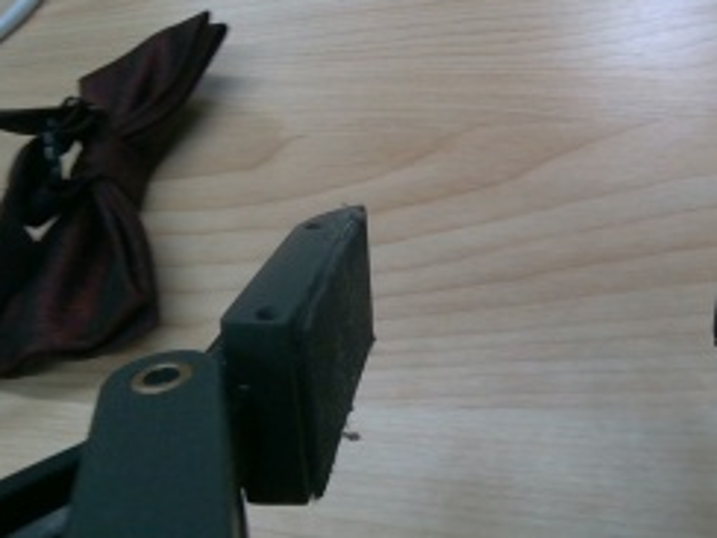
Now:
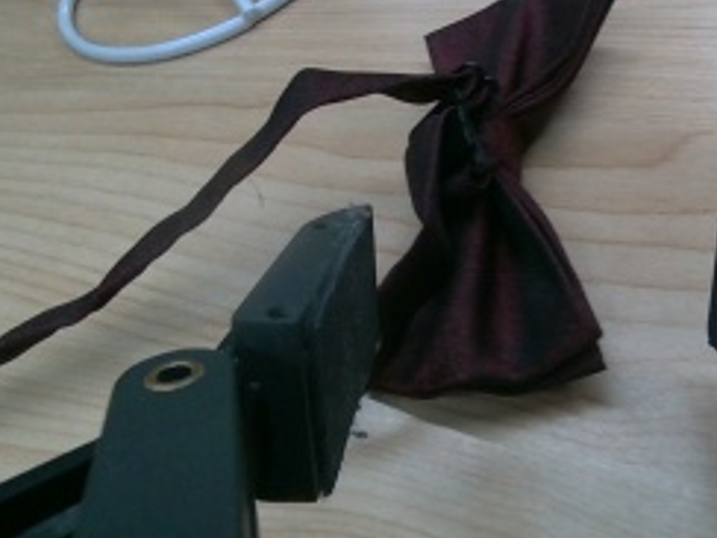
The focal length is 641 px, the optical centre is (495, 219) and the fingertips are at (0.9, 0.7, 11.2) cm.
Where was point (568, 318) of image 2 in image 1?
[130, 293]
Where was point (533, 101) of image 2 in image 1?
[140, 125]
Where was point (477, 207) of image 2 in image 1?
[76, 213]
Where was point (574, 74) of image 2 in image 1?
[184, 100]
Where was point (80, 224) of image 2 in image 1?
out of view
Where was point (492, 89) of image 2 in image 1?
[98, 117]
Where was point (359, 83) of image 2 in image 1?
out of view
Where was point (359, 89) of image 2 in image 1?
out of view
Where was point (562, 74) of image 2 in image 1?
[169, 101]
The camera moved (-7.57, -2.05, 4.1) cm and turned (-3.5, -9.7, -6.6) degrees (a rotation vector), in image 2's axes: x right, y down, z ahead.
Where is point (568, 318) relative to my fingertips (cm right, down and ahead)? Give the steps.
In image 1: (130, 293)
Lens distortion: small
Without the rotation = (130, 293) rotated by (3.5, 9.7, 6.6) degrees = (260, 216)
Shift in x = 260 - 568 = -308 px
Pixels from centre = 260 - 495 = -235 px
Depth = (focal length × move right - pixels from centre × move ahead) / shift = (641 × (-7.57) - (-235) × 4.1) / (-308) = (-4852.37 - (-963.5)) / (-308) = -3888.87 / (-308) = 12.6 cm
Right of the camera = (x - centre x) × depth / focal length = (568 - 495) × 12.6 / 641 = 1.4 cm
Down from the camera = (y - centre y) × depth / focal length = (318 - 219) × 12.6 / 641 = 1.9 cm
Offset = (right, down, depth) - fingertips = (1.4, 1.9, 12.6) - (0.9, 0.7, 11.2) = (0.5, 1.2, 1.4) cm
Between the fingers? maybe
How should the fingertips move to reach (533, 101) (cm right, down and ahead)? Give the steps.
In image 1: (140, 125)
Lens distortion: small
Without the rotation = (140, 125) rotated by (3.5, 9.7, 6.6) degrees = (281, 61)
Shift in x = 281 - 533 = -252 px
Pixels from centre = 281 - 495 = -214 px
Depth = (focal length × move right - pixels from centre × move ahead) / shift = (641 × (-7.57) - (-214) × 4.1) / (-252) = (-4852.37 - (-877.4)) / (-252) = -3974.97 / (-252) = 15.8 cm
Right of the camera = (x - centre x) × depth / focal length = (533 - 495) × 15.8 / 641 = 0.9 cm
Down from the camera = (y - centre y) × depth / focal length = (101 - 219) × 15.8 / 641 = -2.9 cm
Offset = (right, down, depth) - fingertips = (0.9, -2.9, 15.8) - (0.9, 0.7, 11.2) = (0.0, -3.6, 4.6) cm
Between the fingers? no
